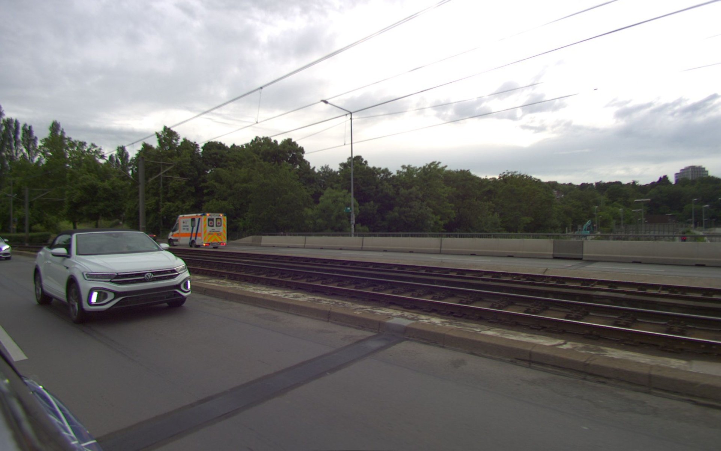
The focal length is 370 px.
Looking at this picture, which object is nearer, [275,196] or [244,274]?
[244,274]

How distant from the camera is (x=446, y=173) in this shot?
59650 millimetres

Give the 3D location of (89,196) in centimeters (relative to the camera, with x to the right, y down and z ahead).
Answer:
(-3985, -405, 5625)

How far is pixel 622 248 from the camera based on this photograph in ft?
53.1

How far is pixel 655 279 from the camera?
9.68m

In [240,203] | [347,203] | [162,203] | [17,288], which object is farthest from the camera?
[162,203]

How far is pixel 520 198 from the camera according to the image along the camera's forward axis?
74.6 metres

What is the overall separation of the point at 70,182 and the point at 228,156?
24.7 m

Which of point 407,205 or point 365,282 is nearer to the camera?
point 365,282

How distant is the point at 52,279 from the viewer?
7.26m

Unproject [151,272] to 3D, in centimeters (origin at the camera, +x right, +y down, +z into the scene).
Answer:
(-412, 95, 760)

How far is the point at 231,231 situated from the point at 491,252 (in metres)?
18.5

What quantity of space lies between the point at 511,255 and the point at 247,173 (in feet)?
124

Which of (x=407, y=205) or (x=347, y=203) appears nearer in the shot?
(x=347, y=203)

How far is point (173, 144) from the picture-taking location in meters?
52.6

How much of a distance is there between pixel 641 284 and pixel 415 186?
39.8 metres

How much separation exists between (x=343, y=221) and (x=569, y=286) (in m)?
28.7

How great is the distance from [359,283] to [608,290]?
5812 mm

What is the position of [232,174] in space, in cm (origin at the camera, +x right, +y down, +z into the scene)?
(-1550, -612, 4754)

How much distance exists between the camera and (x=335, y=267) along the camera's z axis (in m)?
14.1

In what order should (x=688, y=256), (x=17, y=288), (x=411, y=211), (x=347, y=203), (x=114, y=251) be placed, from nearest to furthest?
(x=114, y=251)
(x=17, y=288)
(x=688, y=256)
(x=347, y=203)
(x=411, y=211)

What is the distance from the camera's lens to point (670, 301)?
6591 mm

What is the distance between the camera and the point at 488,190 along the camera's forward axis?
250 feet
